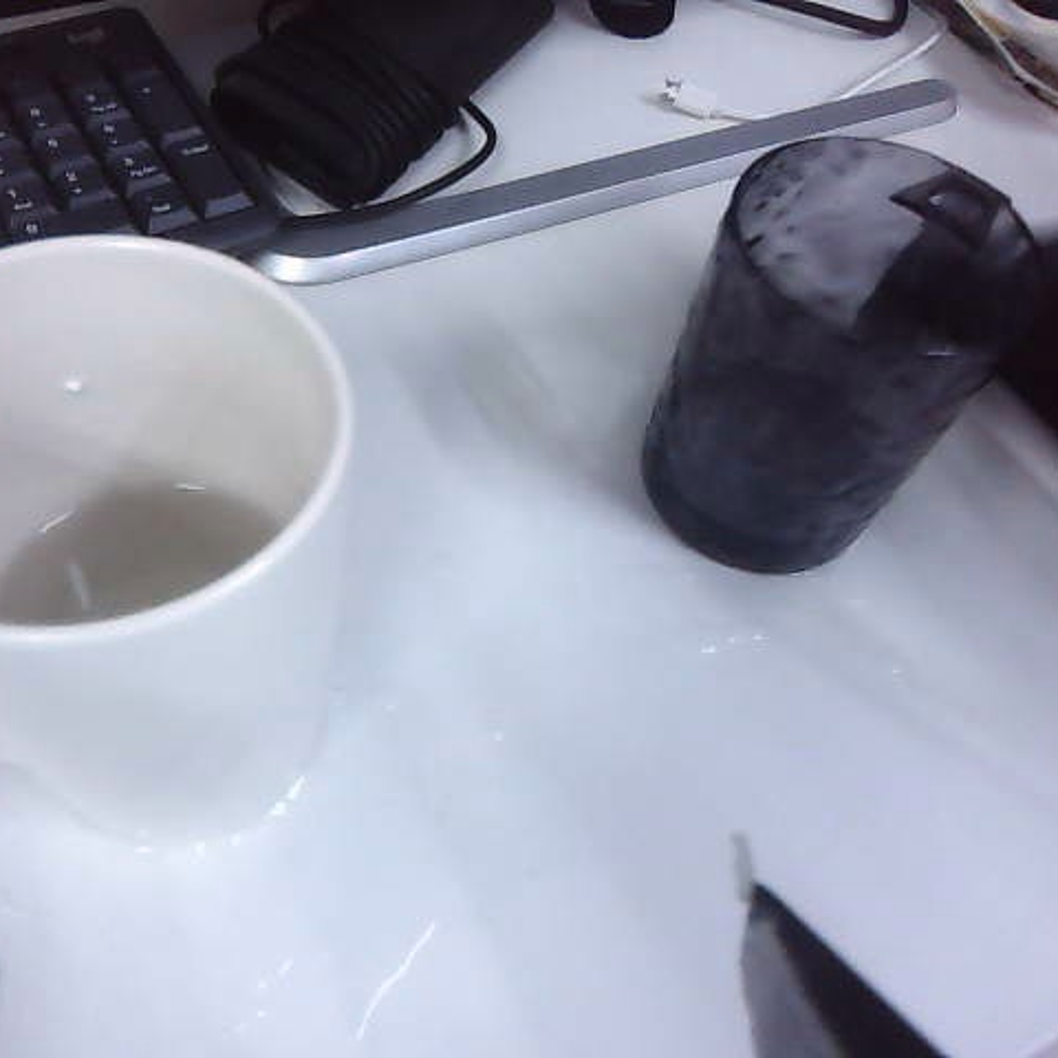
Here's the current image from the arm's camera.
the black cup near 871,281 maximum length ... 11.8 centimeters
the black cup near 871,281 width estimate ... 6.6 centimeters
